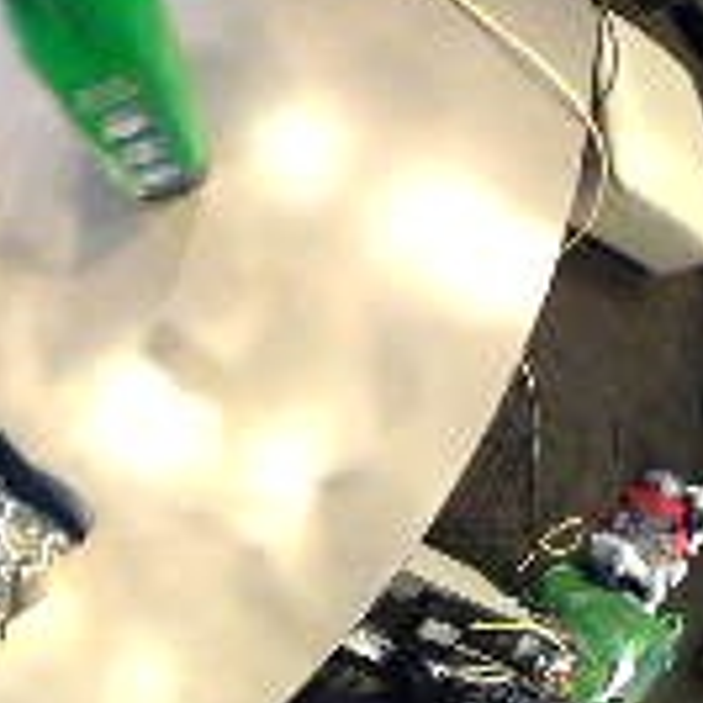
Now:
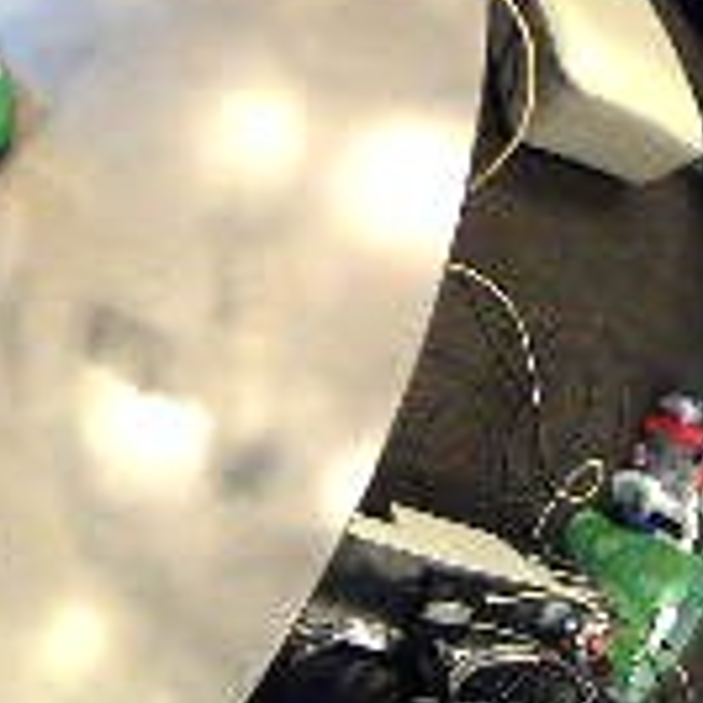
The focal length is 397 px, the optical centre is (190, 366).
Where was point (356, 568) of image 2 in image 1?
hidden
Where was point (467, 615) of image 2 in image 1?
[455, 637]
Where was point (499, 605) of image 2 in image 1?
[483, 632]
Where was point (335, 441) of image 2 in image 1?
[420, 470]
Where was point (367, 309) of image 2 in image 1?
[469, 371]
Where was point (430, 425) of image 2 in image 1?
hidden
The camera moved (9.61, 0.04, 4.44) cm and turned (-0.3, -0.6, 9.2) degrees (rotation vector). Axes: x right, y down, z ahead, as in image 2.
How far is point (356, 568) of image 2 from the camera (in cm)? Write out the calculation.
Same point in image 1: hidden, so can't triangulate
Depth by eye ≈ 50.6 cm
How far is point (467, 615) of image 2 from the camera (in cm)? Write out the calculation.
Same point in image 1: (455, 637)
Lens distortion: too large to triangulate
Depth by eye ≈ 44.9 cm
